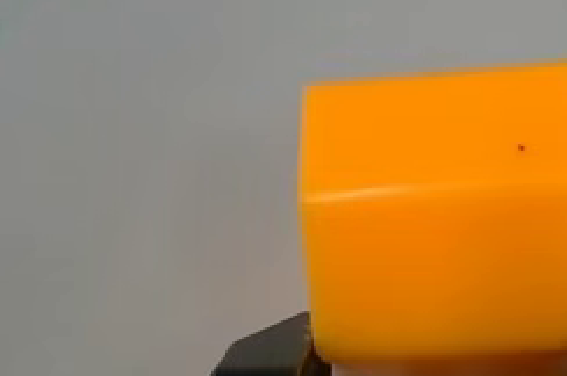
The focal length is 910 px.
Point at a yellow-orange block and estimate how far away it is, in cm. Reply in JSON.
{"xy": [468, 191], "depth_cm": 8.0}
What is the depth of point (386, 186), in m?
0.081
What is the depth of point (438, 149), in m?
0.084
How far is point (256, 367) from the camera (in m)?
0.078
